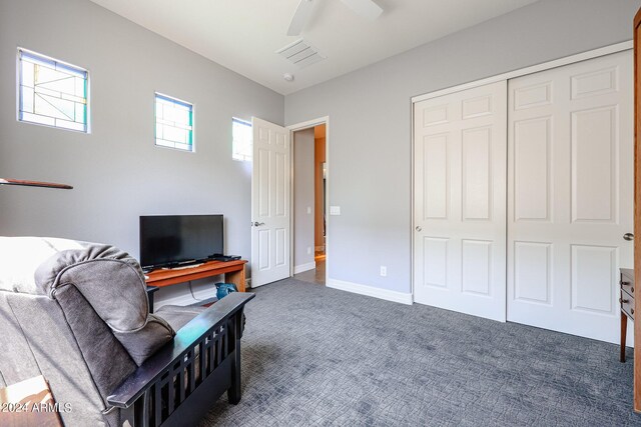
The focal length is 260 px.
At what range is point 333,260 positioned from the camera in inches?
148

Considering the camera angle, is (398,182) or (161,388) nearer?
(161,388)

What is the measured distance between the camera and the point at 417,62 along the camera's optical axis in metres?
3.04

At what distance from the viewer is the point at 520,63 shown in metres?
2.45

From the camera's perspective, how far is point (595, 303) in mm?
2180

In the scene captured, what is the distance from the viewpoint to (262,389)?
1.60 m

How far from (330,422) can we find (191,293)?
2378mm

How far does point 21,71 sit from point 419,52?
372 cm

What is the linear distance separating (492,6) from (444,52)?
0.53 metres

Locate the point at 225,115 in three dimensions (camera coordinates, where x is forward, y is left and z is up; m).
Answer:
(3.49, 1.26, 1.31)

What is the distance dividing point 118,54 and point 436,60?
3280 mm

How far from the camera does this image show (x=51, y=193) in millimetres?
2203

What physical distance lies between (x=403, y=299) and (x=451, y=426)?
1811mm

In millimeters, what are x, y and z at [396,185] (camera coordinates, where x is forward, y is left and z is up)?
(3207, -924, 343)

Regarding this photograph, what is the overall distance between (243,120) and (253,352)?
300 cm

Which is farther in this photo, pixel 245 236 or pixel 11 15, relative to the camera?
pixel 245 236

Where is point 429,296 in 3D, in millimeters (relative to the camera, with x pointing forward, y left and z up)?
(3000, -1242, -950)

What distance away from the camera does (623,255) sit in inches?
81.4

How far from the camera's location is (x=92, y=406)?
30.7 inches

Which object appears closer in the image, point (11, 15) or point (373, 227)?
point (11, 15)

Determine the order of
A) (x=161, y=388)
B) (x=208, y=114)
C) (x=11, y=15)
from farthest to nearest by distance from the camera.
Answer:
(x=208, y=114)
(x=11, y=15)
(x=161, y=388)

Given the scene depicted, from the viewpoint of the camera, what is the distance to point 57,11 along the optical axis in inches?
87.0

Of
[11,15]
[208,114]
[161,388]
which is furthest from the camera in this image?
[208,114]
